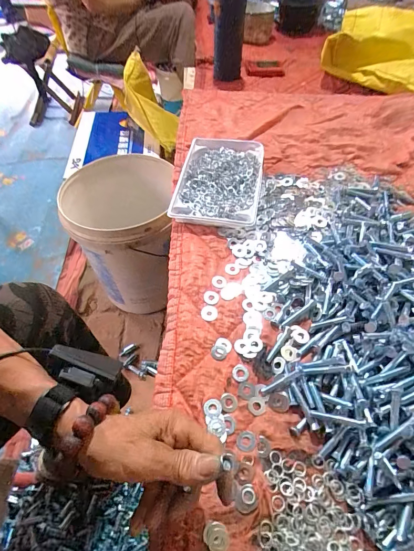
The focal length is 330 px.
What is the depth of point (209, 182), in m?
0.619
